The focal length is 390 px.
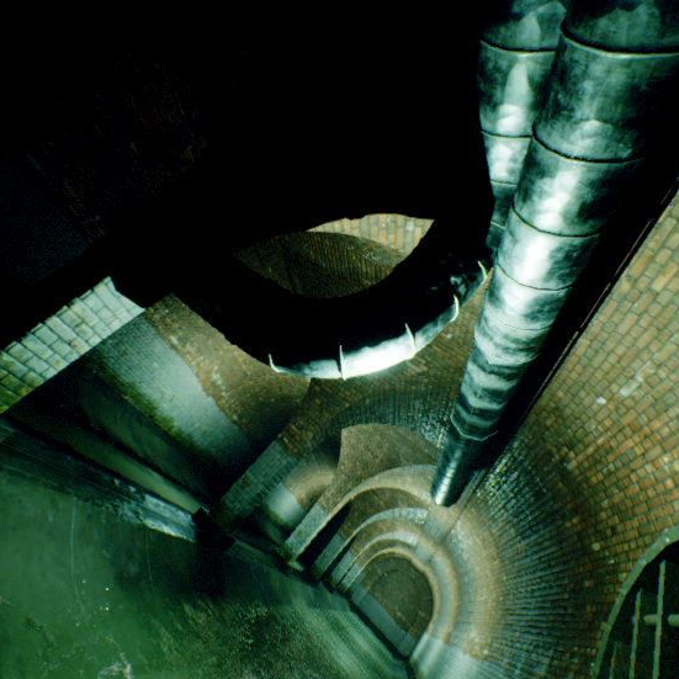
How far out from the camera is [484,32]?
2339 mm

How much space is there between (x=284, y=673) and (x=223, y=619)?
5.77 ft

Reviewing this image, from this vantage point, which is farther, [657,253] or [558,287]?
[657,253]

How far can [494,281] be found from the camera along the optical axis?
3194 mm

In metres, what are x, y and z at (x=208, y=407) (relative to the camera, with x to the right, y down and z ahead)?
(-4.28, 2.19, 12.83)

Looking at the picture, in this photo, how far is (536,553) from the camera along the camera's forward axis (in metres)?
7.12

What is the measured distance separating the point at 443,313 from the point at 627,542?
3.60m

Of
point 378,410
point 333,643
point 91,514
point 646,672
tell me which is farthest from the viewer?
point 333,643

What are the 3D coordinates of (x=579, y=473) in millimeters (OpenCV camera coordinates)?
(3104, 1730, 5251)

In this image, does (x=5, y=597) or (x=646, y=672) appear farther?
(x=646, y=672)

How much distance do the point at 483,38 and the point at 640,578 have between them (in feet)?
12.7

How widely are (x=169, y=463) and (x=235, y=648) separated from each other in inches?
288

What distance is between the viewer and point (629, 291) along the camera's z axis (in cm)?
344

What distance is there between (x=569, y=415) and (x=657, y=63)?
13.8ft

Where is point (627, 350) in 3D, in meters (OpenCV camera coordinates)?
(2.69, 0.10, 3.76)

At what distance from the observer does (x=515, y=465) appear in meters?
6.98

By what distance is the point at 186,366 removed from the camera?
11061 mm

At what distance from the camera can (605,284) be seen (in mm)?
3446

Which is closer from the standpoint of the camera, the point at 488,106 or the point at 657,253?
the point at 488,106

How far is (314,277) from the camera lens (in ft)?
24.0

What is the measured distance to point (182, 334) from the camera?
1028cm

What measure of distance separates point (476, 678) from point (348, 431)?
233 inches

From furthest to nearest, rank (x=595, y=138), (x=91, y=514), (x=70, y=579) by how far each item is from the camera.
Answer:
(x=91, y=514) > (x=70, y=579) > (x=595, y=138)
